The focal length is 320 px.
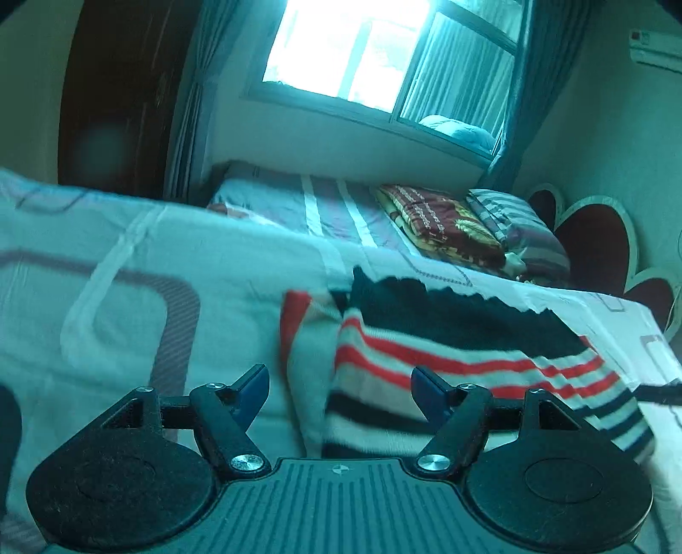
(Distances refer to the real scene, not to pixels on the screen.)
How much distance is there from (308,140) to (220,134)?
50.1cm

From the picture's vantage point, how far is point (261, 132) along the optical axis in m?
1.55

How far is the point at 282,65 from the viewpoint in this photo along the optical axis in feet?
4.72

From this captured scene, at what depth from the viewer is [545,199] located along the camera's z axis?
1.82 meters

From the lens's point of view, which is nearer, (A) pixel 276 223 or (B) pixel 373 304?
(B) pixel 373 304

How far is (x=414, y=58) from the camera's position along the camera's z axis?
57.88 inches

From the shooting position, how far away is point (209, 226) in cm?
34.3

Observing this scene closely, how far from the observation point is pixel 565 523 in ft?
0.12

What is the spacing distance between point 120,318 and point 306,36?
189.8 cm

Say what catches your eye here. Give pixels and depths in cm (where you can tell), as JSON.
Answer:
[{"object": "striped pillow", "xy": [520, 226], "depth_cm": 142.8}, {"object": "small striped knit garment", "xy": [448, 362], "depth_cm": 27.0}, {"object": "window", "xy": [362, 51]}, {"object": "heart-shaped headboard", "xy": [597, 243], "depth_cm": 141.6}, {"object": "bed sheet", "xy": [128, 256], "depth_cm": 25.5}, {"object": "red patterned folded blanket", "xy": [443, 222], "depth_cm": 132.9}]

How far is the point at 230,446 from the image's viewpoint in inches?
2.66

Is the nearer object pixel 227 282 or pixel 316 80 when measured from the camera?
pixel 227 282

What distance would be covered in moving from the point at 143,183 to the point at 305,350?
187.2 cm

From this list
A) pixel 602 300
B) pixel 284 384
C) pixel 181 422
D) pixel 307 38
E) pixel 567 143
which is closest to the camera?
pixel 181 422

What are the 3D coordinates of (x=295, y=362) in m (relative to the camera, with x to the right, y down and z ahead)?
(-0.034, 0.047, 0.223)

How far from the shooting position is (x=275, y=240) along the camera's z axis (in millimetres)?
363

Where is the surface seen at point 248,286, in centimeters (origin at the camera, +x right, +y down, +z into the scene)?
(-8.6, -0.9, 28.1)

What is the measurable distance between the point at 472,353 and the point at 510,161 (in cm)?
206.5
